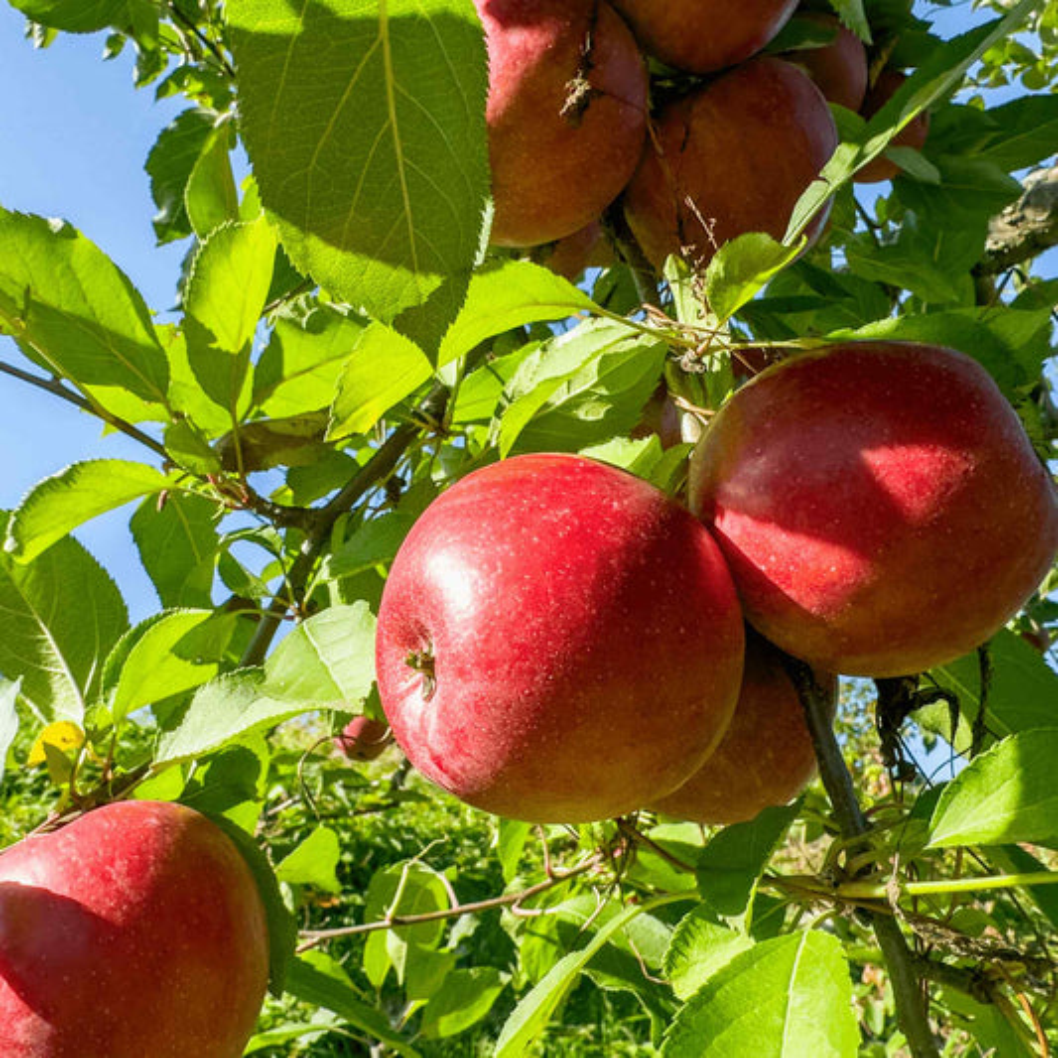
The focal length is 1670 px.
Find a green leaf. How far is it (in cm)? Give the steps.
Position in the image: (227, 306)
Edge pixels: (213, 399), (241, 223)
Size in pixels = √((241 - 213)² + (399 - 223)²) = 178 px
Real size ≈ 4.8 cm
Depth = focal length · real size / size in pixels = 1670 · 4.8 / 178 = 45.0 cm
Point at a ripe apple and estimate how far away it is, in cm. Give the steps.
Position in the image: (558, 642)
Edge pixels: (427, 511), (689, 773)
Size in pixels = √((689 - 427)² + (773 - 511)²) = 371 px
Real size ≈ 7.8 cm
Depth = focal length · real size / size in pixels = 1670 · 7.8 / 371 = 35.1 cm
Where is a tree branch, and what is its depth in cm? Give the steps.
Position in the image: (860, 828)
Edge pixels: (793, 658), (927, 1055)
Size in pixels = √((927 - 793)² + (1055 - 658)²) = 419 px
Real size ≈ 9.3 cm
Depth = focal length · real size / size in pixels = 1670 · 9.3 / 419 = 37.1 cm
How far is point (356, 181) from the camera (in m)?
0.332
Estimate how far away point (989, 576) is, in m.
0.351
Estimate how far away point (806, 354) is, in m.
0.373
